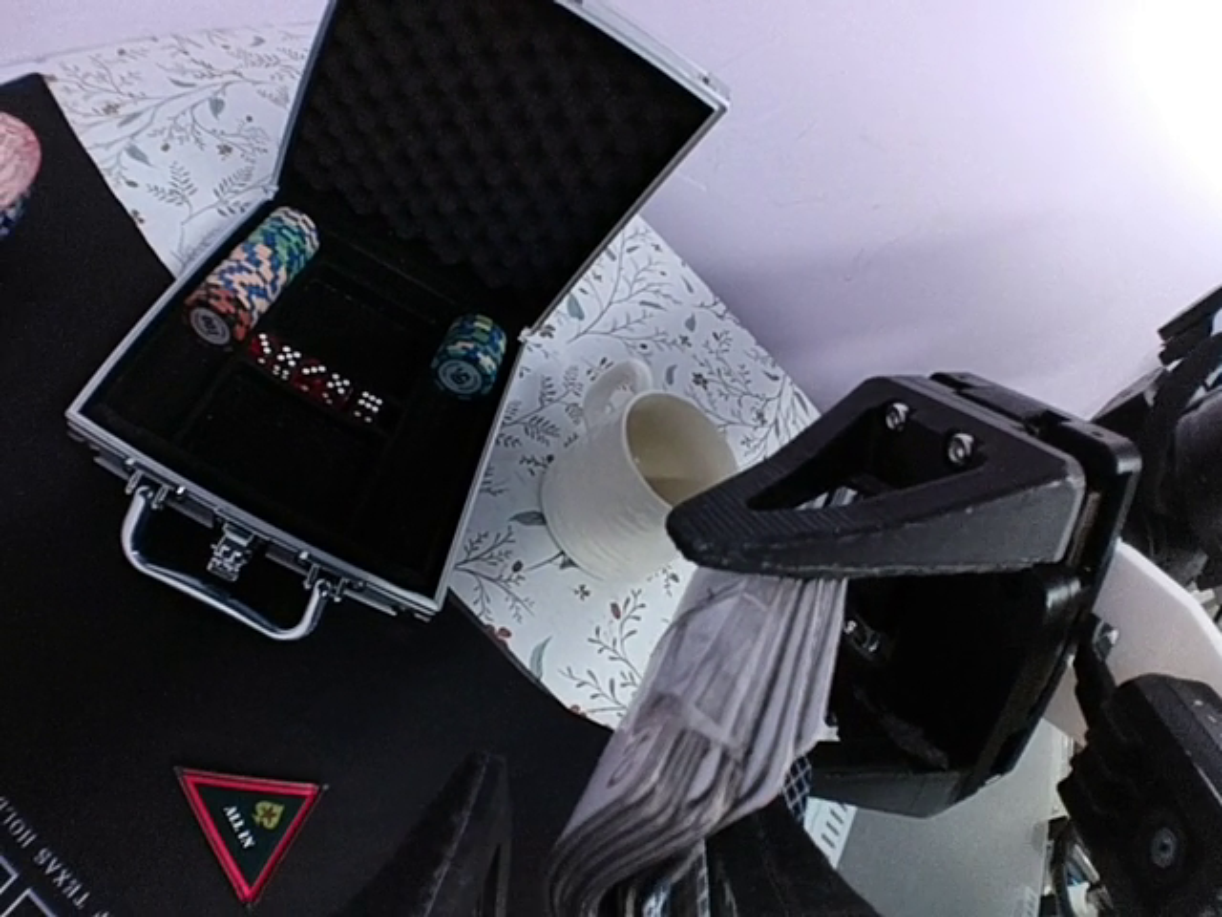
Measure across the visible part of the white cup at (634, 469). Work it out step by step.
Physical span ≈ 11.8 cm
Edges: (573, 558), (683, 399)
Span in the image = √((683 - 573)² + (558 - 399)²) = 193 px
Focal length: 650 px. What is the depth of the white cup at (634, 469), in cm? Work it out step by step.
Depth = focal length × physical span / span in the image = 650 × 11.8 / 193 = 39.7 cm
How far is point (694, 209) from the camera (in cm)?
71.0
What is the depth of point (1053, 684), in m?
0.13
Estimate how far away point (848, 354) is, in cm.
70.5
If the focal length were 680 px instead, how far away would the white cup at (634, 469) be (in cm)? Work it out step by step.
Depth = focal length × physical span / span in the image = 680 × 11.8 / 193 = 41.6 cm
